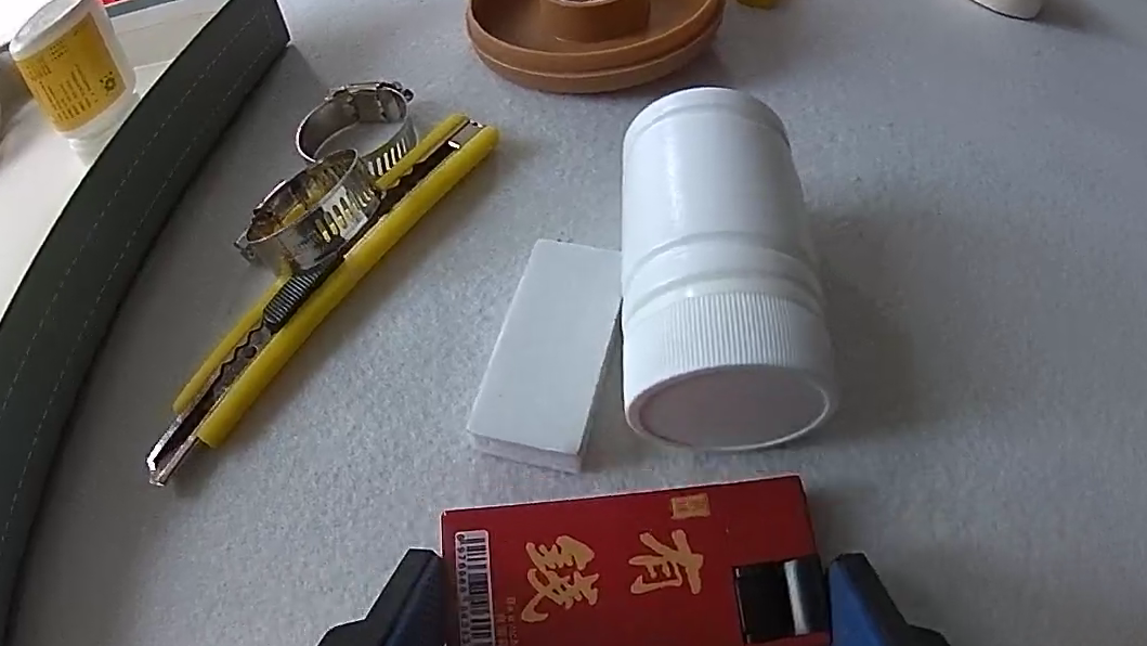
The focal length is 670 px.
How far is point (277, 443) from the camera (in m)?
0.133
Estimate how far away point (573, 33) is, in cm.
18.5
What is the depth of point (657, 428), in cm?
12.2
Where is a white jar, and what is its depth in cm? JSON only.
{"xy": [724, 274], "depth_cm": 11.1}
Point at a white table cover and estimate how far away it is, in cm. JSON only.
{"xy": [1086, 307], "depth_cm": 15.6}
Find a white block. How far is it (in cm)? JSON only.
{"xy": [545, 350], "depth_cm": 13.4}
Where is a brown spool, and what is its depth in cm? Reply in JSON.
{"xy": [596, 9], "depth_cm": 17.8}
